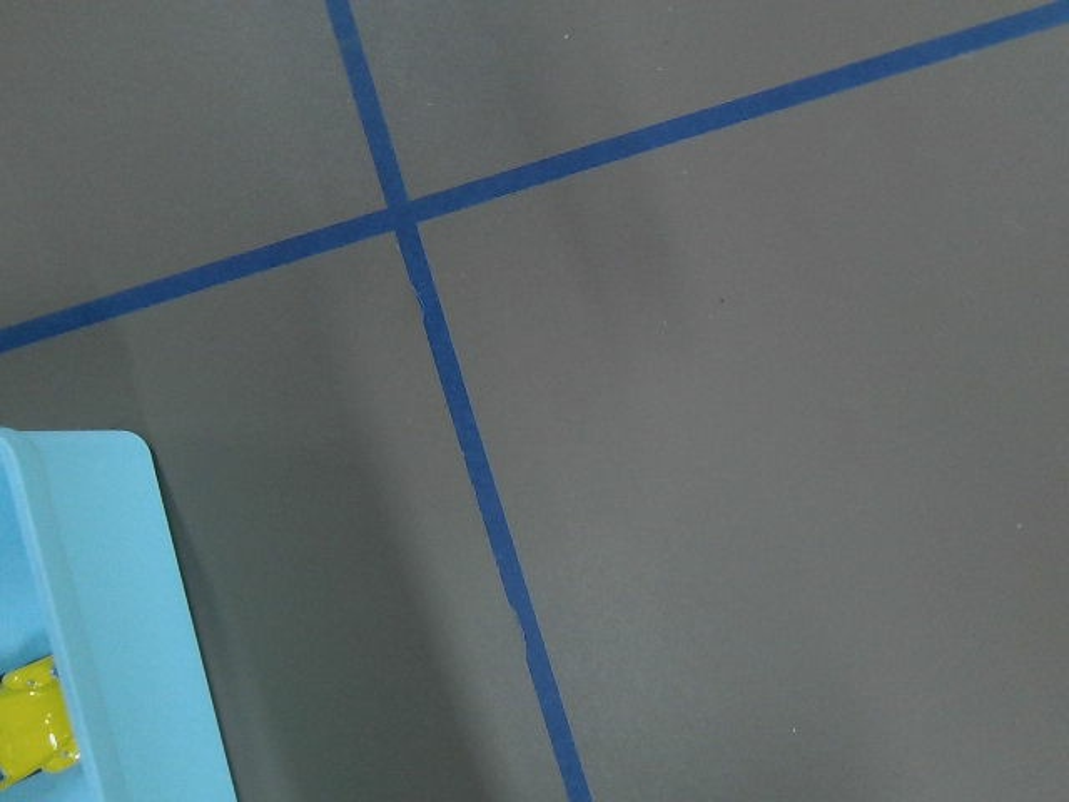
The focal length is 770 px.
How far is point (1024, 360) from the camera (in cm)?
35.0
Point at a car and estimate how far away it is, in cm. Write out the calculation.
Location: (25, 736)
Endpoints: (13, 672), (39, 770)
Span in pixels = sqrt((39 - 13)^2 + (770 - 672)^2) = 101 px
Real span: about 4.4 cm
Depth = focal length * real span / span in pixels = 770 * 4.4 / 101 = 33.5 cm
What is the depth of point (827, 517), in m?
0.354
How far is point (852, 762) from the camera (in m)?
0.356
